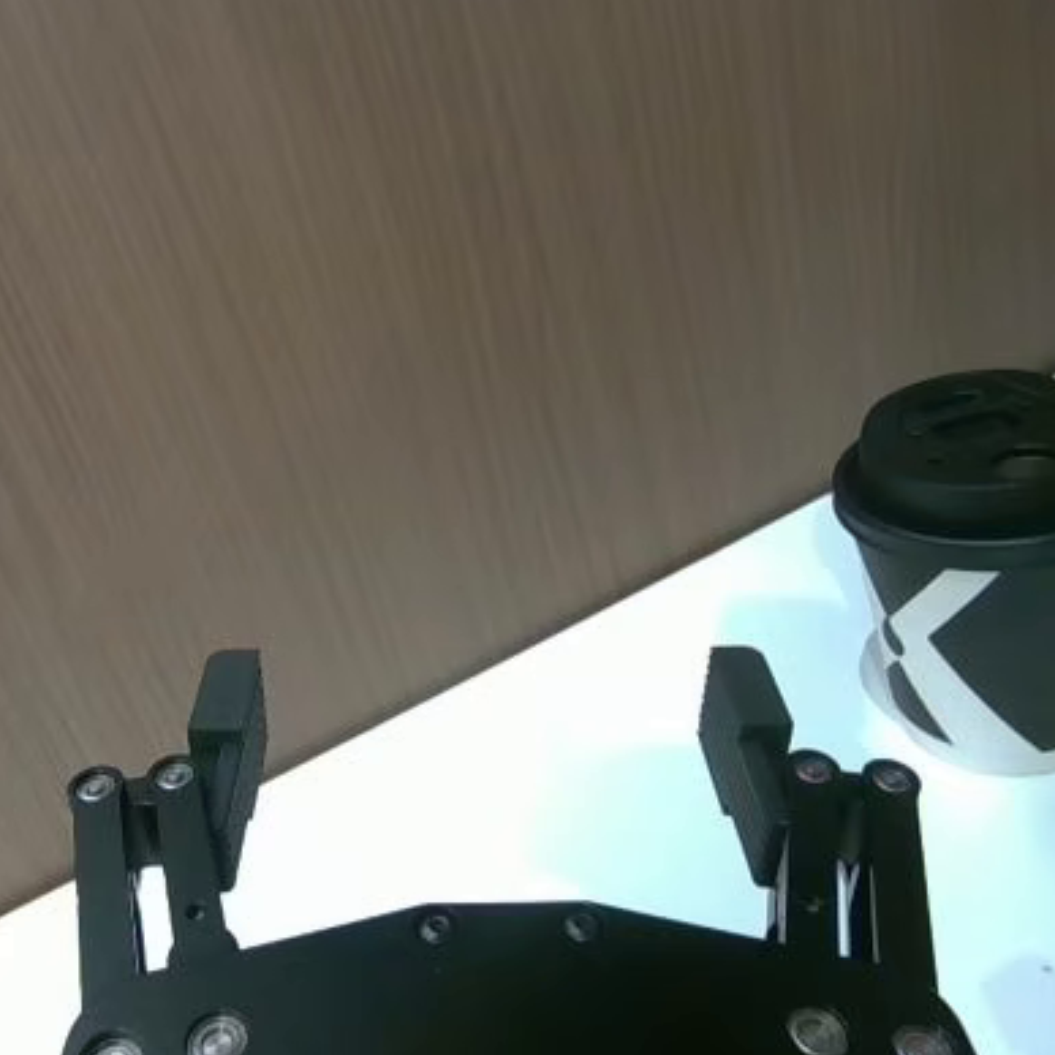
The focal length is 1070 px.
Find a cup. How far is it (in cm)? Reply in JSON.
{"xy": [1001, 493], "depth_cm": 28.7}
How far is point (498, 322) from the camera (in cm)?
41.4
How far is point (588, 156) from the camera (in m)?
0.409
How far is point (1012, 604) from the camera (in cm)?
29.4
